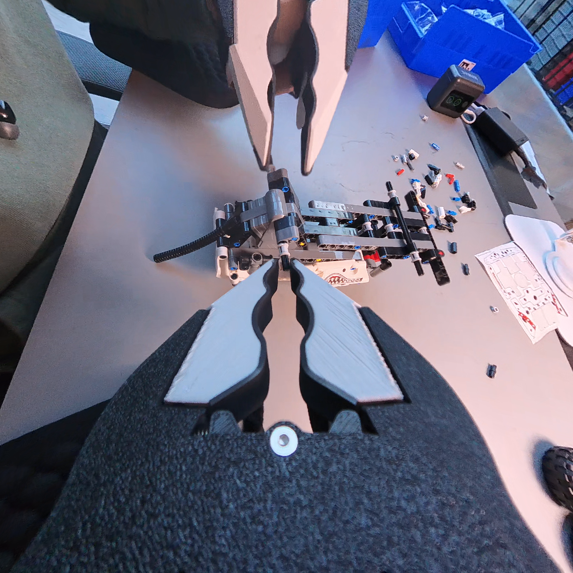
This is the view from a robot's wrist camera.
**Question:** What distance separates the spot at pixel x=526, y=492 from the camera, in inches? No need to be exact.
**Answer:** Approximately 9in.

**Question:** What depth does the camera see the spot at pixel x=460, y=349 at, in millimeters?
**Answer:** Approximately 274mm.

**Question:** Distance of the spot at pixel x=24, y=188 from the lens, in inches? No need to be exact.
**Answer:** Approximately 6in.

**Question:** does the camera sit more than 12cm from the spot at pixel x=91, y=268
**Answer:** Yep.

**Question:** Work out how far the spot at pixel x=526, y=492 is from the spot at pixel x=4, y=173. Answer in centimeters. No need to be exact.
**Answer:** Approximately 50cm.

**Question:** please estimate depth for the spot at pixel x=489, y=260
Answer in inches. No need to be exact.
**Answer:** Approximately 14in.

